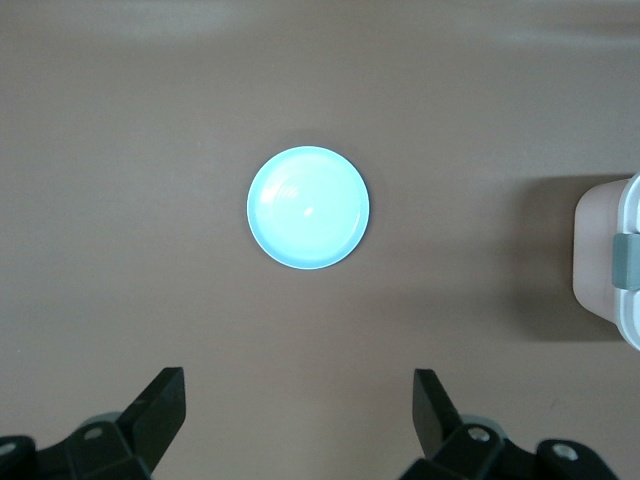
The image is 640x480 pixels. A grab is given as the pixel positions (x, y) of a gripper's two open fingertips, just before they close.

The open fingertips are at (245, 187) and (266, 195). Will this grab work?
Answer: Yes

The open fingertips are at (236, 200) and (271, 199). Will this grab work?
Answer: Yes

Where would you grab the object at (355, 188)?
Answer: [[314, 170], [319, 141]]

